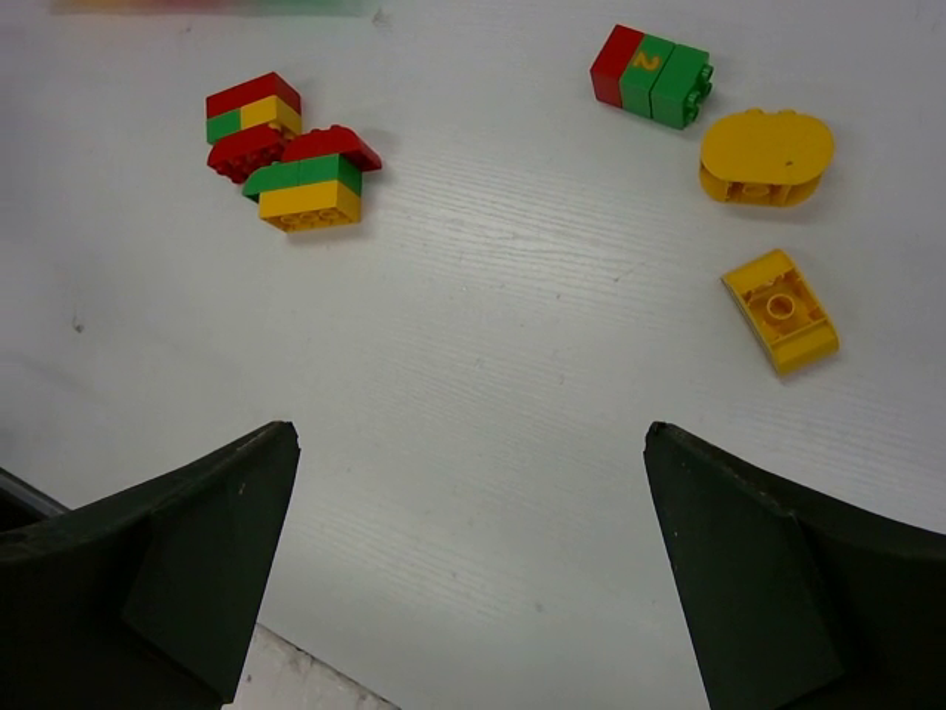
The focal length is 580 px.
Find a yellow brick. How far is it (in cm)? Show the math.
Pixel: (271, 110)
Opposite edges: (241, 109), (301, 120)
Apparent size = √((301 − 241)² + (120 − 109)²) = 61 px
Actual size ≈ 4.2 cm
Distance = focal length × actual size ÷ apparent size = 580 × 4.2 ÷ 61 = 39.9 cm
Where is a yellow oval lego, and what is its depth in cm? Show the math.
Pixel: (760, 159)
Opposite edges: (767, 113), (767, 204)
Apparent size = 204 − 113 = 91 px
Actual size ≈ 4.8 cm
Distance = focal length × actual size ÷ apparent size = 580 × 4.8 ÷ 91 = 30.6 cm
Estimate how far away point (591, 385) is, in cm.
34.1
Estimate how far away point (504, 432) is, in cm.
35.4
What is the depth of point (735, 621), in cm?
9.8
